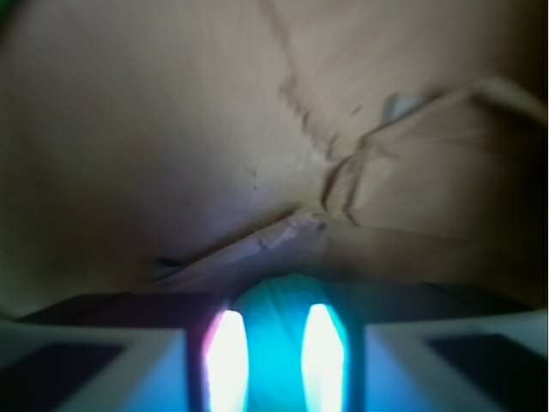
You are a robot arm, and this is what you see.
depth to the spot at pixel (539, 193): 3.4 inches
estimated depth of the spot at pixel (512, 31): 2.8 inches
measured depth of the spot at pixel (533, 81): 3.0 inches
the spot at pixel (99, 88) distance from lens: 2.5 inches
